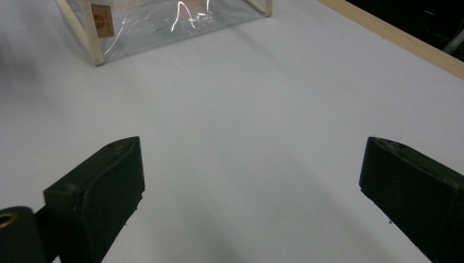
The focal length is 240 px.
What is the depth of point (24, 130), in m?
0.201
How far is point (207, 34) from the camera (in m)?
0.311
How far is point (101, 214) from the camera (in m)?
0.063
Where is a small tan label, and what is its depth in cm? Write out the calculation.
Position in the image: (97, 12)
Opposite edges: (95, 22), (112, 19)
Size in the image = sqrt((112 - 95)^2 + (22 - 19)^2) = 17 px
Physical size ≈ 1.7 cm
Distance = focal length * physical size / size in the image = 240 * 1.7 / 17 = 24.0 cm
